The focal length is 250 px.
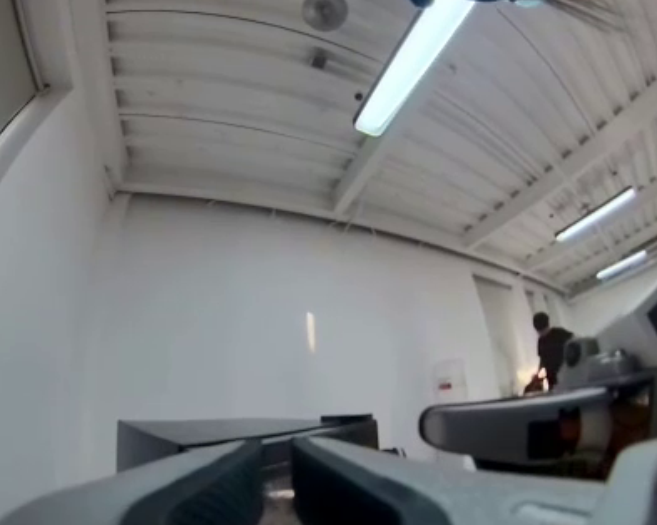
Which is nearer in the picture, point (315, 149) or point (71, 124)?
point (71, 124)

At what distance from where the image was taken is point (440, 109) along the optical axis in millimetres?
1808

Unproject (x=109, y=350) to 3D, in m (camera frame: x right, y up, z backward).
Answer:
(-1.375, -0.510, -1.148)

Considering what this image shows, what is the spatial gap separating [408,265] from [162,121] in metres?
2.569

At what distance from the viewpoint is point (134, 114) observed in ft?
4.548

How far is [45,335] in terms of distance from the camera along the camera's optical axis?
2.451 feet

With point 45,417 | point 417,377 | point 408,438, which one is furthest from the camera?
point 417,377

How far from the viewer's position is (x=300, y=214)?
7.983ft

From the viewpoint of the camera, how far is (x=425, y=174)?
2.373 m

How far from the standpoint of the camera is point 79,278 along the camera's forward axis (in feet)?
3.734

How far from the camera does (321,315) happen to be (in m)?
1.995

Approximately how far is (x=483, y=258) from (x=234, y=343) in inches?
133.89

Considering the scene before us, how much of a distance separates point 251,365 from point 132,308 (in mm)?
927

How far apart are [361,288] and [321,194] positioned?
946 millimetres

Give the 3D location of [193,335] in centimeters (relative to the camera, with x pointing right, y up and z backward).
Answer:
(-89.7, -46.9, -147.0)

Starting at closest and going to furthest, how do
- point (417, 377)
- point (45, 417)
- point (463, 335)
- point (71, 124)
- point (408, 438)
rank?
point (45, 417) → point (71, 124) → point (408, 438) → point (417, 377) → point (463, 335)

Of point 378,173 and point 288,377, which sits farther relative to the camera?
point 378,173

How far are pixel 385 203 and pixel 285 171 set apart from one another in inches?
42.16

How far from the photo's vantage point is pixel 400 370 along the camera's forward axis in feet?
6.799

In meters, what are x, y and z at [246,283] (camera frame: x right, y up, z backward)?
(-0.614, -0.147, -1.843)

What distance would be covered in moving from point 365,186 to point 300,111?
0.945 m

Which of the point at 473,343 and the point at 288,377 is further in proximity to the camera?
the point at 473,343

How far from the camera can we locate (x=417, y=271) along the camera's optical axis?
276.9 centimetres
